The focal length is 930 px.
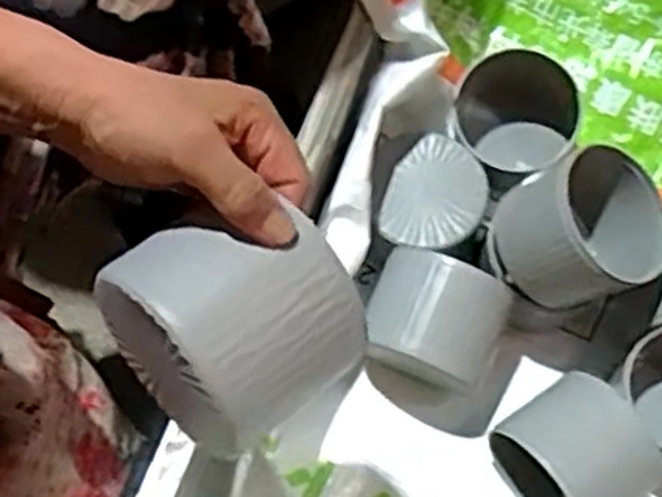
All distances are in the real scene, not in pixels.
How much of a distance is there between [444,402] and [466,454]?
0.146 ft

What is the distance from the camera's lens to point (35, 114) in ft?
1.347

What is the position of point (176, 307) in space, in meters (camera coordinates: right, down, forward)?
(-0.064, 0.025, 0.392)

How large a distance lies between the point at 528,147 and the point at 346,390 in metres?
0.291

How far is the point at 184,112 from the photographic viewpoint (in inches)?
15.35

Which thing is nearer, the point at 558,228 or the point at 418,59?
the point at 558,228

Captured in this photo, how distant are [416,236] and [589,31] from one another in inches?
10.41

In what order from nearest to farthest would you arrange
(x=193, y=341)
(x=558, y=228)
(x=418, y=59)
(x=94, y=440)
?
(x=193, y=341) < (x=94, y=440) < (x=558, y=228) < (x=418, y=59)

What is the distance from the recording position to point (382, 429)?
754 millimetres

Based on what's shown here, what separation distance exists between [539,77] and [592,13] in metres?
0.101

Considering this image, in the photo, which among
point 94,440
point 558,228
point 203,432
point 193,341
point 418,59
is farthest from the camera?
point 418,59

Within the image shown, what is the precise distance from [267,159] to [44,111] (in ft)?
0.319

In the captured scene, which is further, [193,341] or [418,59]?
[418,59]

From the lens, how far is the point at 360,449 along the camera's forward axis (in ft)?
2.454

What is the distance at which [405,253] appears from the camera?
2.341 ft

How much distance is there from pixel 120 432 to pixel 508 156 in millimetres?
449

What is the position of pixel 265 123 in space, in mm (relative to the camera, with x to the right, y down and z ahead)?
(-29, -56, 417)

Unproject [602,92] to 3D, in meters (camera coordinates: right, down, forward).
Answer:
(0.244, -0.140, 0.828)

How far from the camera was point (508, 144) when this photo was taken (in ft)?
2.841

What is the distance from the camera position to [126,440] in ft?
1.940

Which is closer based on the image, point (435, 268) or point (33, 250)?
point (33, 250)

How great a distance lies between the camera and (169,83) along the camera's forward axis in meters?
0.403

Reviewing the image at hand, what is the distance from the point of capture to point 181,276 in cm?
40.0
